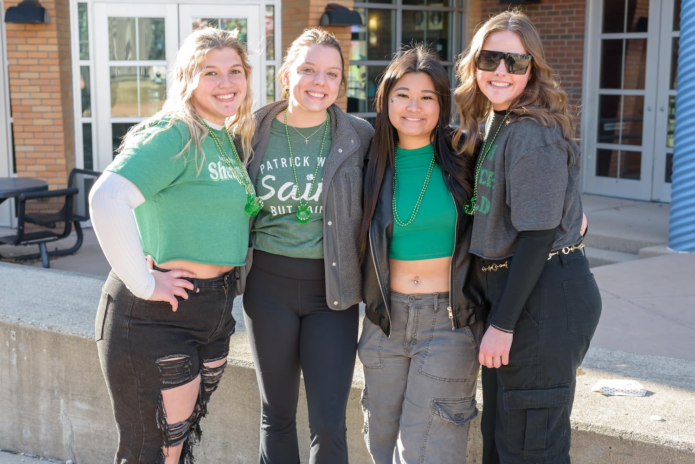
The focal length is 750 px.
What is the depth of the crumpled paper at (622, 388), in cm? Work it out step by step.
Edge pixels: (591, 388), (646, 390)
Physical size ≈ 22.1 cm
Size in pixels = sqrt((646 - 591)^2 + (390 - 388)^2) = 55 px
Depth = focal length * physical size / size in pixels = 750 * 22.1 / 55 = 301.4 cm
